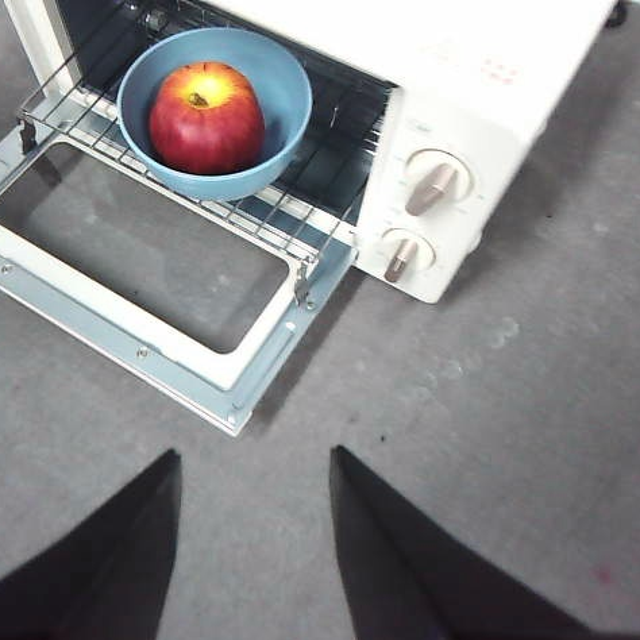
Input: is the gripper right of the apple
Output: yes
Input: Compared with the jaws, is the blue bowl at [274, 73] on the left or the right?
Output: right
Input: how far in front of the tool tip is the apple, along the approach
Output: approx. 27.6 centimeters
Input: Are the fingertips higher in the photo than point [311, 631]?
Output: yes
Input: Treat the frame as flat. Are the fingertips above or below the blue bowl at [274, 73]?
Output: below
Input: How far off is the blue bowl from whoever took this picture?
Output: approx. 39.5 centimeters
